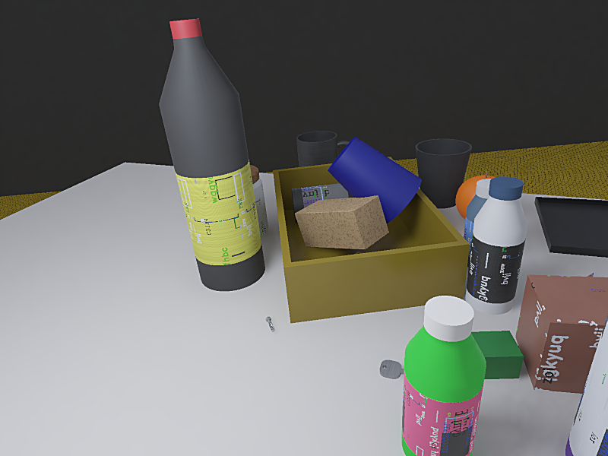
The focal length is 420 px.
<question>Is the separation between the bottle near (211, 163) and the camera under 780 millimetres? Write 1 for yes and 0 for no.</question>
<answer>1</answer>
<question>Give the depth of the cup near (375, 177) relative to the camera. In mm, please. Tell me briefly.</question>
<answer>It's about 546 millimetres away.</answer>
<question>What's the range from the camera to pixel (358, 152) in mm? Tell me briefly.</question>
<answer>548 millimetres or so.</answer>
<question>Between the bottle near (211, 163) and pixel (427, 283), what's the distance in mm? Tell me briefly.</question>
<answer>Roughly 272 millimetres.</answer>
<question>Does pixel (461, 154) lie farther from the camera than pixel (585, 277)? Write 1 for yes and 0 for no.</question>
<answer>1</answer>
